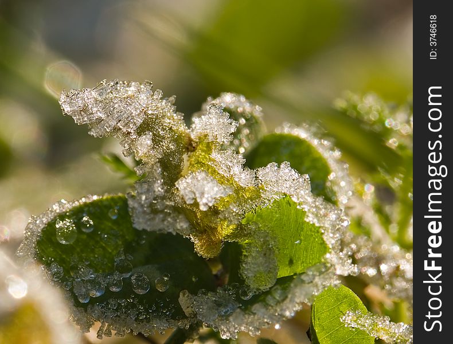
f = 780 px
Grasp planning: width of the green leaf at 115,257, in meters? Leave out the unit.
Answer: 0.011
